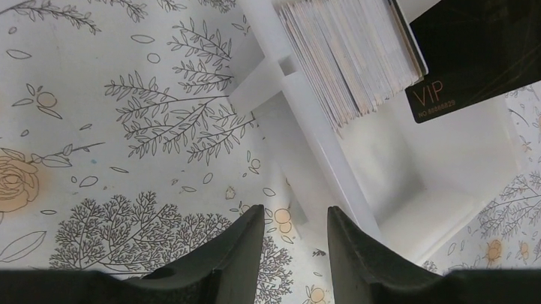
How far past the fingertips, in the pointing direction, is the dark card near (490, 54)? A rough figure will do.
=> Estimated 2 in.
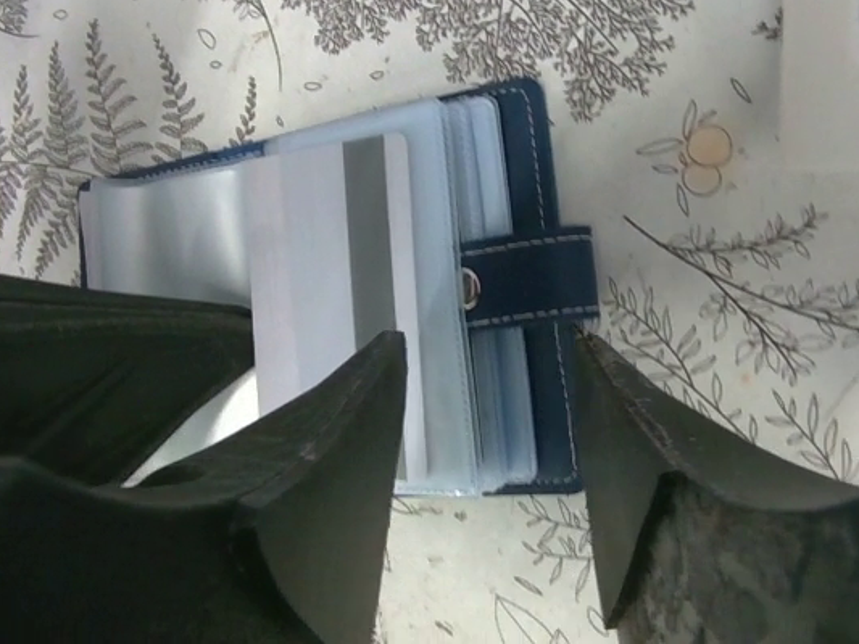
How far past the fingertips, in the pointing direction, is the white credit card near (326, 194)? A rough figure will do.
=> Estimated 2 in.
